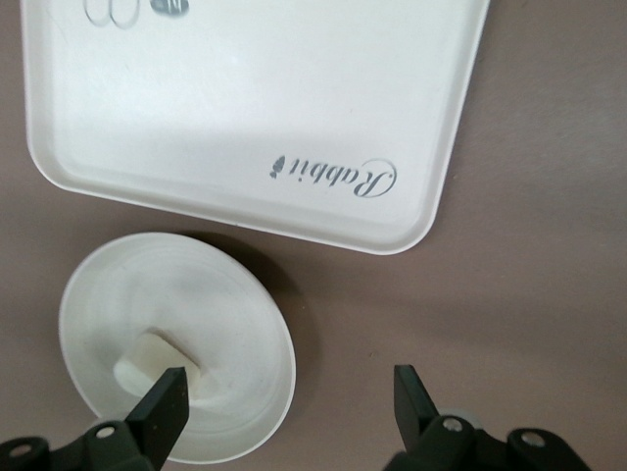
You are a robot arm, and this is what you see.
Q1. the tray at column 301, row 120 less than 40 cm from the end effector fingertips
Return a boolean.
A1. True

Q2. Vertical offset of the plate at column 170, row 285 w.r.t. gripper axis, end-effector frame. [centimeters] Number only. Positive means up.
A2. 0.4

Q3. Would the plate at column 170, row 285 remain out ahead of the end effector after it moves 22 cm forward? Return a boolean.
A3. False

Q4. Looking at the image, does the plate at column 170, row 285 sit to the right of the end effector? Return a boolean.
A4. False

